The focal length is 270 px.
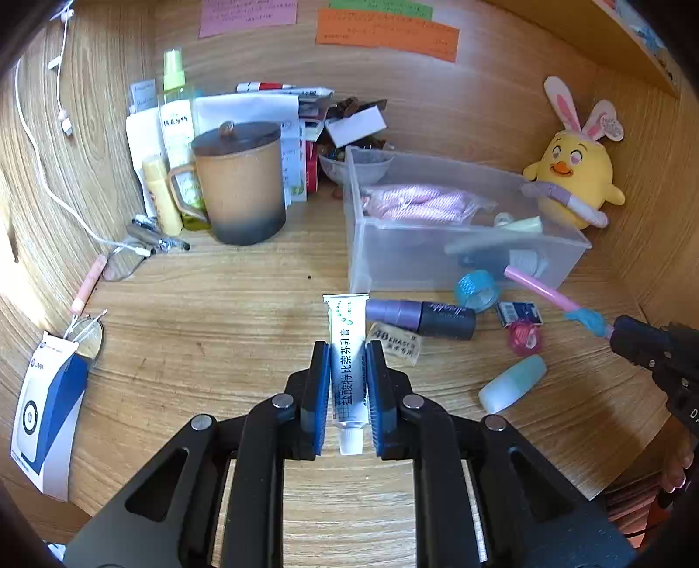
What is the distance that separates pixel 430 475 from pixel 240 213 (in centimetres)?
24.8

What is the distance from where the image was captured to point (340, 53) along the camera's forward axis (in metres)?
0.28

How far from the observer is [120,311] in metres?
0.19

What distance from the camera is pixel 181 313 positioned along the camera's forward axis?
201 mm

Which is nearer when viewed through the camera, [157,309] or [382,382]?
[382,382]

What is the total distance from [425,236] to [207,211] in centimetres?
21.1

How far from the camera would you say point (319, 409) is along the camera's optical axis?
77 mm

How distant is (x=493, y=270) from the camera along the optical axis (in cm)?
22.0

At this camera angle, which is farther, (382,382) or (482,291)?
(482,291)

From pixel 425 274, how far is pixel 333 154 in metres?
0.20

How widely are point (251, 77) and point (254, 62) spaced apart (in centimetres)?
2.5

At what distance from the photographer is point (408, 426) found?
73 mm

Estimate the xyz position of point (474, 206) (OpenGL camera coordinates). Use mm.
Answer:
(87, 53, -167)

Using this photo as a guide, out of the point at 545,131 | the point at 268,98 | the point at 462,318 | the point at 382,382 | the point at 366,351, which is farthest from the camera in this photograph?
the point at 545,131

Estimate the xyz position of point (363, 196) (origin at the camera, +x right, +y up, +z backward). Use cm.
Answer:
(1.1, 6.5, -19.5)

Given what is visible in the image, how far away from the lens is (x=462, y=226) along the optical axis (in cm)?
17.8

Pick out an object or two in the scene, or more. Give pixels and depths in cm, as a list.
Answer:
- pink round tin (524,337): 19.2 cm
- blue tape roll (476,291): 19.8 cm
- blue box (520,313): 21.5 cm
- brown lidded mug (240,184): 21.3 cm
- pale green bottle (511,385): 15.8 cm
- eraser (396,343): 18.6 cm

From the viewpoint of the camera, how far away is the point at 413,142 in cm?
38.4
